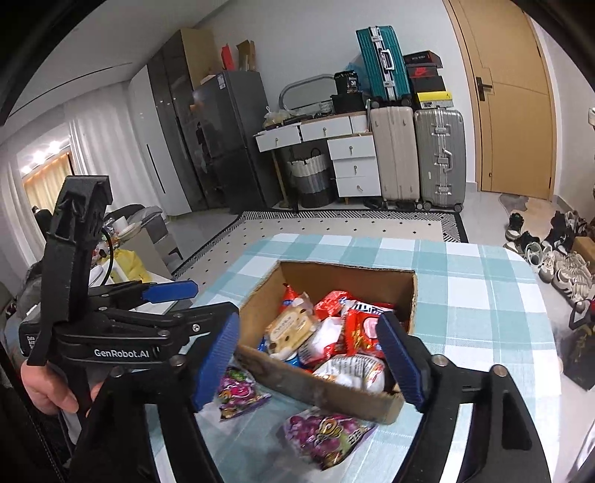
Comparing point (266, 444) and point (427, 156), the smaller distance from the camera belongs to point (266, 444).
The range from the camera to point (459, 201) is 1.34 meters.
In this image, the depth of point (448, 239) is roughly 1.15 meters.
